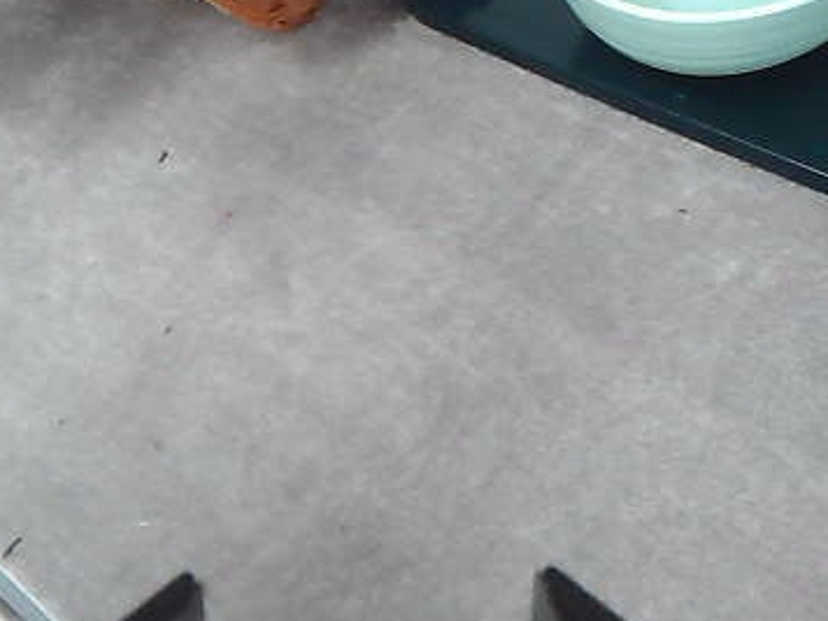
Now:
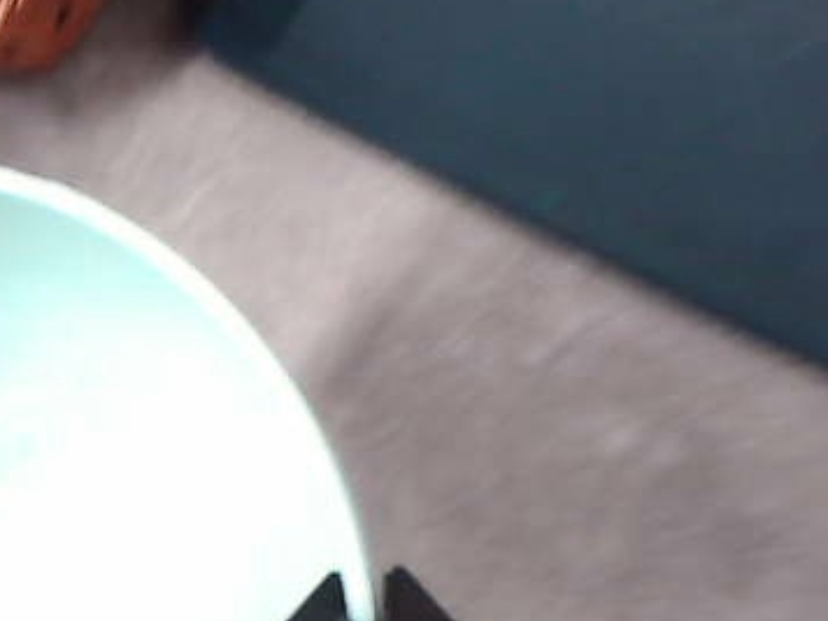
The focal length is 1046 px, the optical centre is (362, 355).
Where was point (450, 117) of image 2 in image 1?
[602, 48]
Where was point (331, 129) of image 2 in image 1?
[508, 62]
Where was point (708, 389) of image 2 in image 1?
[801, 233]
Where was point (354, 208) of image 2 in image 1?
[524, 114]
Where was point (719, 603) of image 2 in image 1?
[806, 383]
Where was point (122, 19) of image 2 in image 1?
out of view
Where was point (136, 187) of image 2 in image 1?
[355, 105]
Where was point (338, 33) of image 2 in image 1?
out of view
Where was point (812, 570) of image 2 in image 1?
out of view
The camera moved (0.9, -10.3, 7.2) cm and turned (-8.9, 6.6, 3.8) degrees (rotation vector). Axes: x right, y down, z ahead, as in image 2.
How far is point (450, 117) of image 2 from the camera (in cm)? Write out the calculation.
Match in image 1: (602, 48)
Lens distortion: small
With the camera's turn undone = (602, 48) rotated by (8.9, -6.6, -3.8) degrees = (461, -143)
Parallax in y = -143 - 117 = -260 px
Pixels from centre = -143 - 355 = -498 px
Depth = (focal length * move down - pixels from centre * move ahead) / parallax = (1046 * (-10.3) - (-498) * 7.2) / (-260) = (-10773.8 - (-3585.6)) / (-260) = -7188.2 / (-260) = 27.6 cm
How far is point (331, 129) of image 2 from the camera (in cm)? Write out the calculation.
Match in image 1: (508, 62)
Lens distortion: small
With the camera's turn undone = (508, 62) rotated by (8.9, -6.6, -3.8) degrees = (365, -125)
Parallax in y = -125 - 129 = -254 px
Pixels from centre = -125 - 355 = -480 px
Depth = (focal length * move down - pixels from centre * move ahead) / parallax = (1046 * (-10.3) - (-480) * 7.2) / (-254) = (-10773.8 - (-3456)) / (-254) = -7317.8 / (-254) = 28.8 cm
